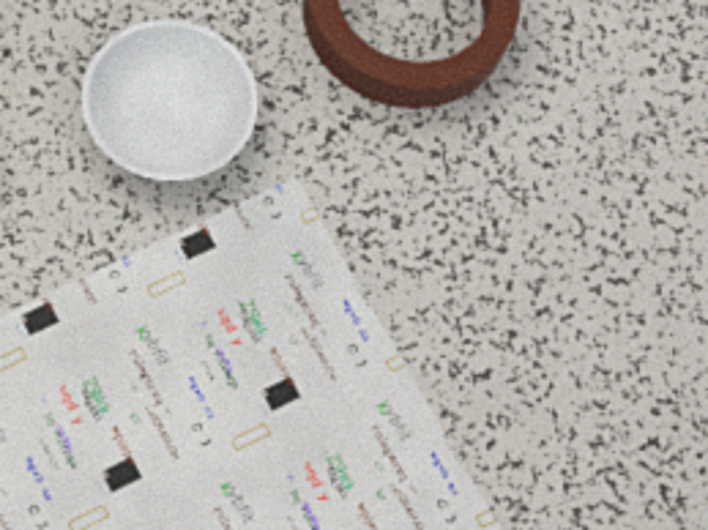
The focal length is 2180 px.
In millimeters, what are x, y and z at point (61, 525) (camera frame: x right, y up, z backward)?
(-128, -114, -956)

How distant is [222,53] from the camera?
1026mm

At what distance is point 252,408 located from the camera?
38.84 inches

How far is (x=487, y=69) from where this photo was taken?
1.04 meters

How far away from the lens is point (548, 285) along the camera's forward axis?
1028 millimetres

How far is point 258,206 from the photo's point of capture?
40.17 inches

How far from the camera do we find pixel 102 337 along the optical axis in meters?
0.99

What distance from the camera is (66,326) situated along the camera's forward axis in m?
0.99

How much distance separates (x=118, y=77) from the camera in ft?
3.36

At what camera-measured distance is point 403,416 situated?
99.5 centimetres
